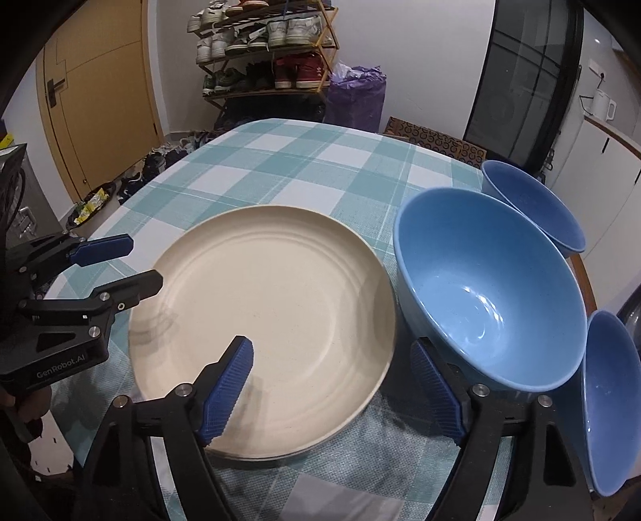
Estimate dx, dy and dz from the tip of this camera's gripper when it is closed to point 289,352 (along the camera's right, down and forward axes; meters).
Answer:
(-0.032, 0.018, 0.042)

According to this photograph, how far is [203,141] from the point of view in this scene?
119.1 centimetres

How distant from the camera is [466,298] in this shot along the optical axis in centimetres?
20.2

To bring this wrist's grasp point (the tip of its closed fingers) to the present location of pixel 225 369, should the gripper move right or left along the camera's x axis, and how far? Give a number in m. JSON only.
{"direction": "left", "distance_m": 0.041}

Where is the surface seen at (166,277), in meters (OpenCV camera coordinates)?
(-0.144, 0.000, 0.178)

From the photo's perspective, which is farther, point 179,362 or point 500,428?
point 179,362

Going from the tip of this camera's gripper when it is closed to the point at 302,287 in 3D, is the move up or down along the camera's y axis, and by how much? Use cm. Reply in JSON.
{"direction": "up", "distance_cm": 2.8}

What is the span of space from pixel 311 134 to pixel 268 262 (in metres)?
0.36

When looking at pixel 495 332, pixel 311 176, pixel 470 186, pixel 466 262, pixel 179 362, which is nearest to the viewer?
pixel 179 362

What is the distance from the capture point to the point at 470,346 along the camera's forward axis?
17.7 cm

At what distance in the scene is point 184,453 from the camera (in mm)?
42

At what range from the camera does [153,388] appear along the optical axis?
0.383 feet

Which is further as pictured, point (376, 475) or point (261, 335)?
point (261, 335)

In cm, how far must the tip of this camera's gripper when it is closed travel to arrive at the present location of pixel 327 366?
4.3

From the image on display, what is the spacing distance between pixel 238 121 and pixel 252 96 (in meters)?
0.18

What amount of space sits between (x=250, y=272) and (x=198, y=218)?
0.13 meters

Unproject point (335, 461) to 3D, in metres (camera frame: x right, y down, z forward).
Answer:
(0.002, 0.123, 0.131)

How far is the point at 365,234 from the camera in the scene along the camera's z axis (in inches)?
10.30

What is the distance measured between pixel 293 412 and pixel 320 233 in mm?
144

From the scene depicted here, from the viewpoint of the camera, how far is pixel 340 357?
16.6 centimetres

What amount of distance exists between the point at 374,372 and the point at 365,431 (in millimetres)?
49

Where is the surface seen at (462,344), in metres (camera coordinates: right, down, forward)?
(0.109, 0.056, 0.180)

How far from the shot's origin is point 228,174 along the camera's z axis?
0.33m

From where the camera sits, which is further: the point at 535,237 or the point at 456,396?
the point at 535,237

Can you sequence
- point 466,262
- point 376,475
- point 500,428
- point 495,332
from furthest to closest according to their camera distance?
point 466,262
point 495,332
point 376,475
point 500,428

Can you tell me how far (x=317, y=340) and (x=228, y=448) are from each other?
10.0 cm

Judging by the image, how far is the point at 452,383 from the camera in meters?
0.07
